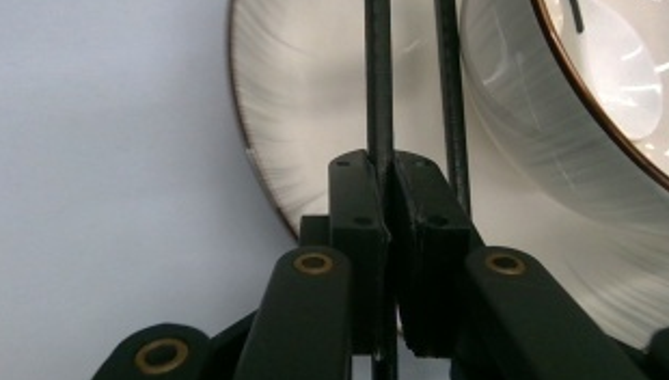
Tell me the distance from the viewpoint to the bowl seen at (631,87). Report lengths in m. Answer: 0.16
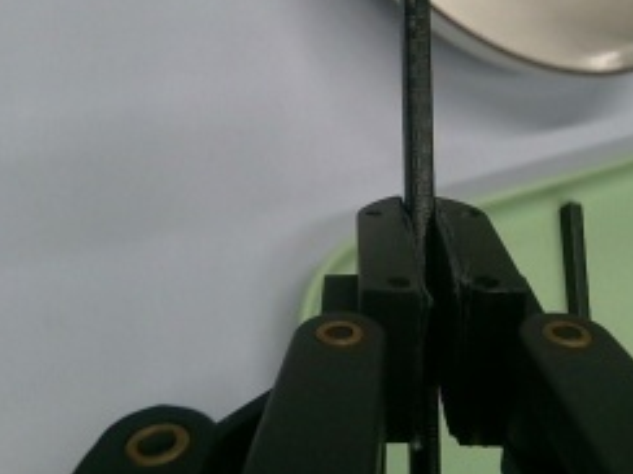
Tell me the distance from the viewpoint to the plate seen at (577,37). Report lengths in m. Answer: 0.22
